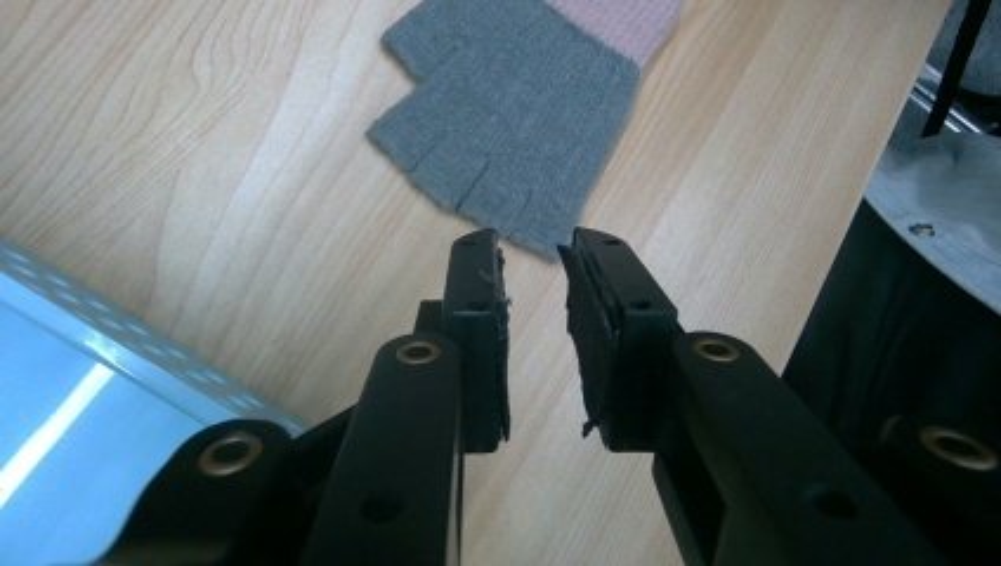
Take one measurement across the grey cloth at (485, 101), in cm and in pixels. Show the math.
True size ~ 9.6 cm
Endpoints: (404, 63), (605, 158)
Size in the image = sqrt((605 - 404)**2 + (158 - 63)**2) = 222 px
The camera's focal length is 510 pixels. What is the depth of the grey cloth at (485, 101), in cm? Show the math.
Distance = focal length * true size / size in the image = 510 * 9.6 / 222 = 22.1 cm
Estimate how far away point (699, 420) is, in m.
0.065
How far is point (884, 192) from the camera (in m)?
0.274
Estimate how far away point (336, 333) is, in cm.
19.7
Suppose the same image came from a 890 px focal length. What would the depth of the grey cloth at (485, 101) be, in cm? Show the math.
Distance = focal length * true size / size in the image = 890 * 9.6 / 222 = 38.5 cm
